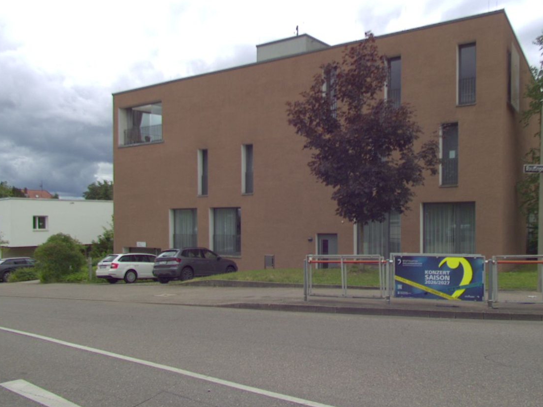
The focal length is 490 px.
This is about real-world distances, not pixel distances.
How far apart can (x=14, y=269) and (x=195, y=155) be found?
56.4ft

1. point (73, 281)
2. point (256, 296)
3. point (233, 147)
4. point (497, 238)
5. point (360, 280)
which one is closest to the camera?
point (256, 296)

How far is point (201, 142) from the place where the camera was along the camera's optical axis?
27834mm

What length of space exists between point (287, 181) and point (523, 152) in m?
11.8

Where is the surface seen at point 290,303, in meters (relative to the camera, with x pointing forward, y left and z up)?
(11.61, -0.45, -2.30)

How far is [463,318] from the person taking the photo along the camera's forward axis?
9.32 metres

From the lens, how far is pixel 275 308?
38.0 ft

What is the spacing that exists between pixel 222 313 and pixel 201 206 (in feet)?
54.6

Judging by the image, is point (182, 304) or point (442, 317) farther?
point (182, 304)

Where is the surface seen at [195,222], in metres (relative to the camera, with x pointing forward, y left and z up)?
(28.75, 4.38, -1.05)

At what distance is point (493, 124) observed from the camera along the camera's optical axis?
19.2 metres

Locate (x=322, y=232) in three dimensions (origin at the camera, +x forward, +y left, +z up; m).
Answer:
(23.34, -2.44, -1.35)

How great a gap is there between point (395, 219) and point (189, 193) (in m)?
12.0

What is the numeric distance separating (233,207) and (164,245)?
558 cm

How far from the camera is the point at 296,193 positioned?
79.3 feet

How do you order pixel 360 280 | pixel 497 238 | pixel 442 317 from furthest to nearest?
pixel 497 238
pixel 360 280
pixel 442 317

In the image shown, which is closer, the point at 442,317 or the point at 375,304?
the point at 442,317

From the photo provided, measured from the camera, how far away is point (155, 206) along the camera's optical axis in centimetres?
2968

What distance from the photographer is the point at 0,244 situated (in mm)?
43736

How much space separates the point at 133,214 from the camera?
30879mm

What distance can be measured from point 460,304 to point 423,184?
25.3 ft

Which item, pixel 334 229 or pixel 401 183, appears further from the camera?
pixel 334 229

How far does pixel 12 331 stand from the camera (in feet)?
32.5
